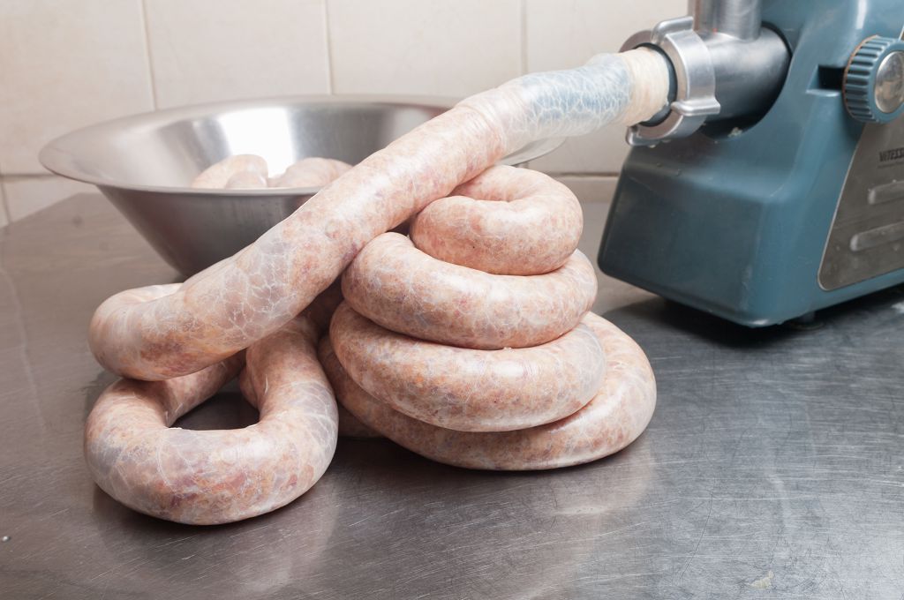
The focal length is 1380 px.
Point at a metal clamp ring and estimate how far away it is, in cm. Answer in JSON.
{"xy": [685, 78], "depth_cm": 78.5}
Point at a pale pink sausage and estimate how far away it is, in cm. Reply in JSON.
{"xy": [365, 216], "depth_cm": 69.0}
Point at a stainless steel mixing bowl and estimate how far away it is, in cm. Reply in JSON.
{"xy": [216, 136], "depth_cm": 97.6}
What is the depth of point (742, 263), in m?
0.794
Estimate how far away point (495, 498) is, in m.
0.676
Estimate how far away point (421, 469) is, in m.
0.700
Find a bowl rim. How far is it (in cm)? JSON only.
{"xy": [204, 108], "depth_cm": 98.5}
